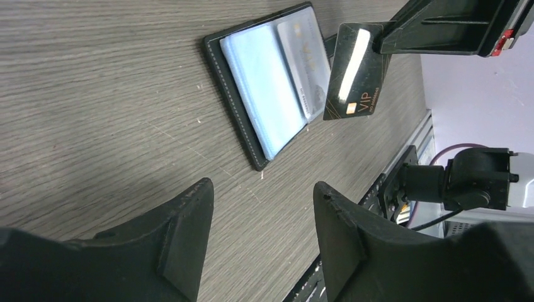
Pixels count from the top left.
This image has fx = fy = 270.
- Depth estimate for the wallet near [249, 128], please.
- 20.3 centimeters
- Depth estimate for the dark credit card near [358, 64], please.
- 22.0 centimeters
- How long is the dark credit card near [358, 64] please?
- 8.1 centimeters
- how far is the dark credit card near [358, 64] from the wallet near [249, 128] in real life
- 10.4 centimeters
